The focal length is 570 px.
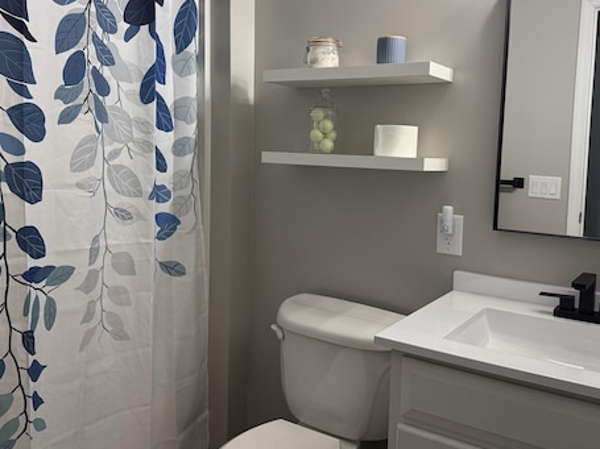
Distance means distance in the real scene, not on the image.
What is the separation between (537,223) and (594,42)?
53 centimetres

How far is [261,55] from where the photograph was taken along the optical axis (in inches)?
86.4

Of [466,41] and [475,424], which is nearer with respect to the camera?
[475,424]

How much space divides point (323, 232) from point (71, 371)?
965mm

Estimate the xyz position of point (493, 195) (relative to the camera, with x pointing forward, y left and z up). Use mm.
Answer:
(1766, -606, 92)

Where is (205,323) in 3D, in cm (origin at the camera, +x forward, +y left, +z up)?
(224, 37, -38)

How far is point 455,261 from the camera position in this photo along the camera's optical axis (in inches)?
73.4

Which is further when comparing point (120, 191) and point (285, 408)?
point (285, 408)

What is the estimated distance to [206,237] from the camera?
7.34 ft

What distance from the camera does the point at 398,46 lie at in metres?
1.77

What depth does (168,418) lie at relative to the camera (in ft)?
7.03

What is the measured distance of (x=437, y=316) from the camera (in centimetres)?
159

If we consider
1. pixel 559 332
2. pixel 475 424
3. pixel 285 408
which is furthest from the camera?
pixel 285 408

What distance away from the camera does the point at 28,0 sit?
1.52 metres

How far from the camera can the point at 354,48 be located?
198cm

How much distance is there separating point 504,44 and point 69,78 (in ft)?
4.27

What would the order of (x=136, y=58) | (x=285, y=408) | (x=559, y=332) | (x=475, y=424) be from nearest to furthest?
(x=475, y=424)
(x=559, y=332)
(x=136, y=58)
(x=285, y=408)

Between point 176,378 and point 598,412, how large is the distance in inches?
57.8

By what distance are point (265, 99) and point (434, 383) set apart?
129 centimetres

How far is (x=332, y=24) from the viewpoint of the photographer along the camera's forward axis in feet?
6.62

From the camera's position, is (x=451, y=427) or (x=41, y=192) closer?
(x=451, y=427)

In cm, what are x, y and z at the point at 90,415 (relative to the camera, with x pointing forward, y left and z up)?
(187, 67, -61)

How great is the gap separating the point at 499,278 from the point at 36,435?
1460 millimetres
